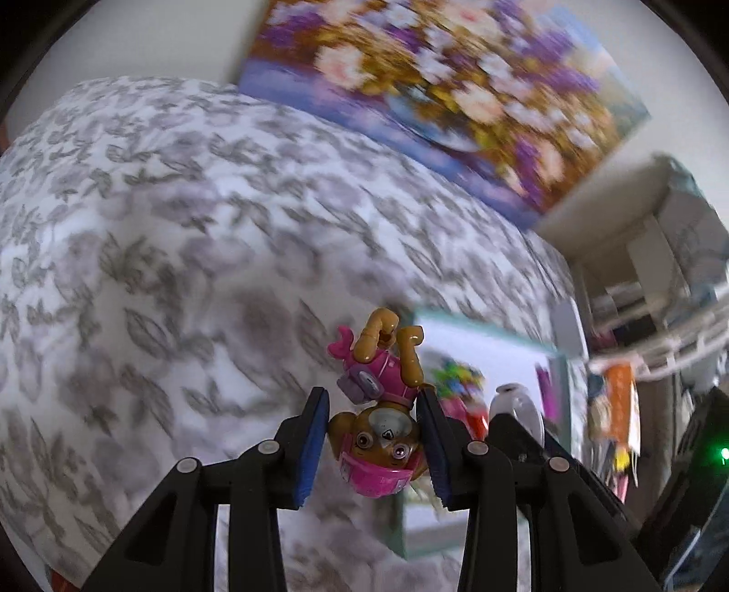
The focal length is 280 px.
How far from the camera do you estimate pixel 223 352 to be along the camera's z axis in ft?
0.647

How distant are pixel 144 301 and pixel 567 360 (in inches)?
20.85

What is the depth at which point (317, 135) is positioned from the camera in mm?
324

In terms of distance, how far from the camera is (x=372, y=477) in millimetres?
92

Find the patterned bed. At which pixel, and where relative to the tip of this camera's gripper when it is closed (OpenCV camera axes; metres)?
(160,255), offset (-0.186, -0.093, 0.063)

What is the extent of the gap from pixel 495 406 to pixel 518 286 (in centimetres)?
29.7

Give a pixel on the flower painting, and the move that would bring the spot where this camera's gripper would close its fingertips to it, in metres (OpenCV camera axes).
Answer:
[438,91], offset (0.098, -0.362, 0.161)

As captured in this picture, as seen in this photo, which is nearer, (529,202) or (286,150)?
(286,150)

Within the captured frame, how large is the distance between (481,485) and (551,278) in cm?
54.6

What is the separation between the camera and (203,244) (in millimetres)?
215

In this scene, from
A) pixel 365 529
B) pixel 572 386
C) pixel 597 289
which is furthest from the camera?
pixel 597 289

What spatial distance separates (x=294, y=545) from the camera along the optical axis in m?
0.164

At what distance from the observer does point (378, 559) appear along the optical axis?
0.184 meters

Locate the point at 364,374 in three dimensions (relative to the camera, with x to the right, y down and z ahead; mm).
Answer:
(-2, 21, 110)

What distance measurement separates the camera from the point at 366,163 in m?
0.340

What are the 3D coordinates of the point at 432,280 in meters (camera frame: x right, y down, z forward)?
(0.072, -0.046, 0.313)

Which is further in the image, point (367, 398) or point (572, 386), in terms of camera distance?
point (572, 386)

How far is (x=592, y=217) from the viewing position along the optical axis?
1.532ft

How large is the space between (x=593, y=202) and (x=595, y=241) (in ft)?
0.426
